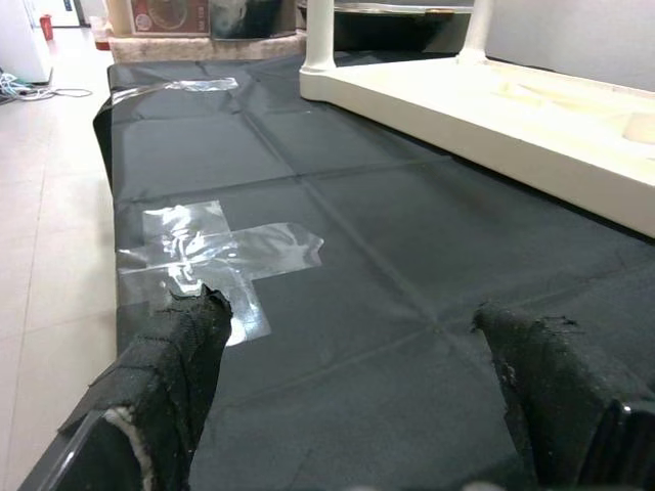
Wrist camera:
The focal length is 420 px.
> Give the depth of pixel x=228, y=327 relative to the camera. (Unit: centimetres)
Around 10.5 cm
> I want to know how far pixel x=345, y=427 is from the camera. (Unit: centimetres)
Around 16.1 cm
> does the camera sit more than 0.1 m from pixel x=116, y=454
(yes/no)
No
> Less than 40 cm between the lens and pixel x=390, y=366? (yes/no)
Yes
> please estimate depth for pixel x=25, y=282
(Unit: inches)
Around 47.2 in
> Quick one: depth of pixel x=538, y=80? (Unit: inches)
Around 26.2 in
